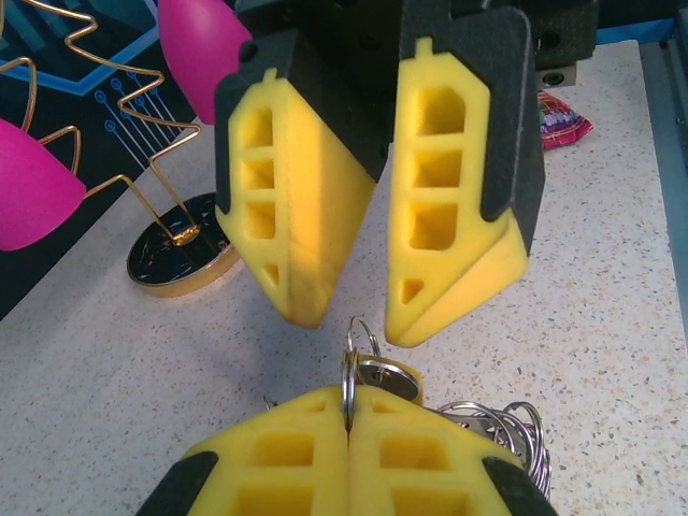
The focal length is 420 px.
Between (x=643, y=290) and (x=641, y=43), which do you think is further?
(x=641, y=43)

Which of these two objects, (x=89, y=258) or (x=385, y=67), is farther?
(x=89, y=258)

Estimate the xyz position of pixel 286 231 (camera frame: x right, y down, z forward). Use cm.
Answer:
(-1.4, -0.6, 10.5)

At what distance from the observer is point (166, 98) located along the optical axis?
732mm

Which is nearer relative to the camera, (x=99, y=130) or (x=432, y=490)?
(x=432, y=490)

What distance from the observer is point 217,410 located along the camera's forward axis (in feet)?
1.122

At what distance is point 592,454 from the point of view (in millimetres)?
243

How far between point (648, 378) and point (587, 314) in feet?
0.183

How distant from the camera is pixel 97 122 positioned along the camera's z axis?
2.063ft

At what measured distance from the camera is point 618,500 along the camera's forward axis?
0.740 ft

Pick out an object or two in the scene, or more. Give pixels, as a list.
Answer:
- keyring [348, 361]

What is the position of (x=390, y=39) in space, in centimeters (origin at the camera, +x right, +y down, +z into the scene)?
(1.2, -5.8, 11.1)

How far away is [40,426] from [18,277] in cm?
24.9

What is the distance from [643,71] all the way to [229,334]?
54.0 cm

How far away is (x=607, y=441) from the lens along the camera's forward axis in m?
0.245

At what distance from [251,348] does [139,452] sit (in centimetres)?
11.9

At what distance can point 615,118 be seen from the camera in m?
0.431

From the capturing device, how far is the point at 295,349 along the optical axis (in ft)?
1.179
